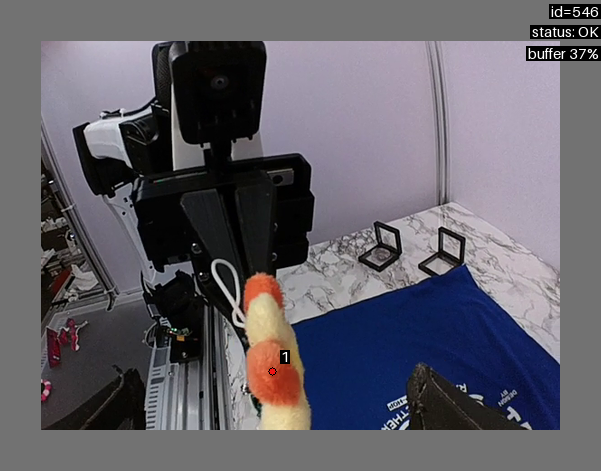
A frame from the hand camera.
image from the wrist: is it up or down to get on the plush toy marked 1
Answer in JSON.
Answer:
{"value": "up"}
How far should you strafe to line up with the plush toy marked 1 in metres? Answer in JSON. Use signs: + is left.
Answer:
{"left_m": 0.001}
